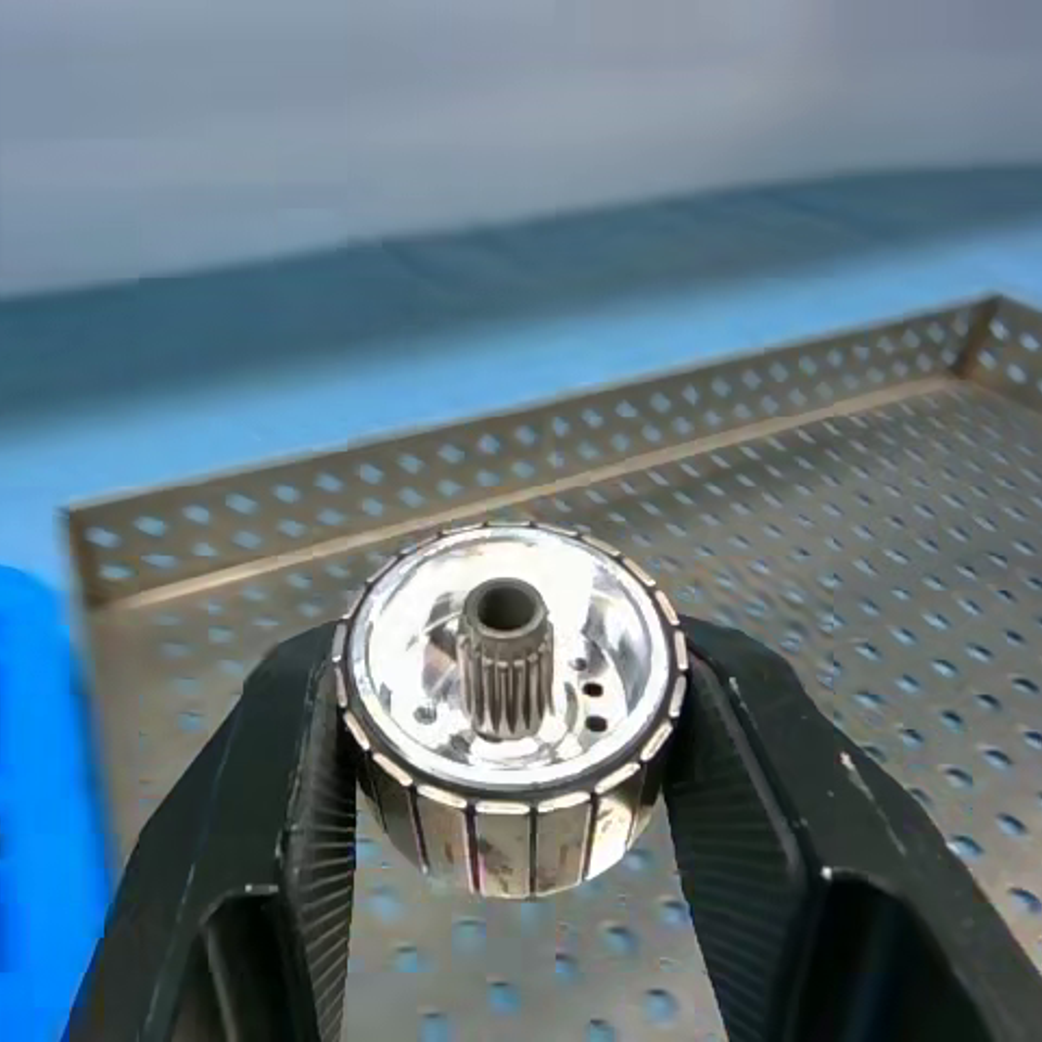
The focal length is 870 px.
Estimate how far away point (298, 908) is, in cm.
6.2
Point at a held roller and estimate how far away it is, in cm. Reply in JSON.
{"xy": [509, 708], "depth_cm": 8.0}
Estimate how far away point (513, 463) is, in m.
0.34
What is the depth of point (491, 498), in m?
0.34
